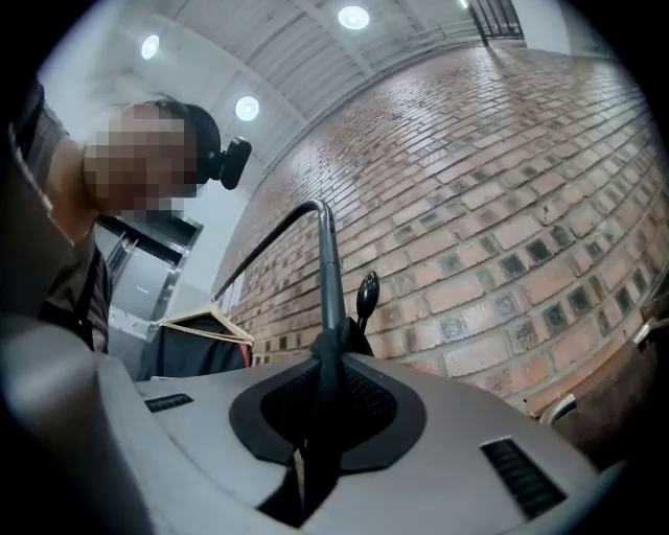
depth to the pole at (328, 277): 179 millimeters.
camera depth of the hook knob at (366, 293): 144 millimeters.
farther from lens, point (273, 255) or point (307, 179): Point (307, 179).
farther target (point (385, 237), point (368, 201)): Point (368, 201).
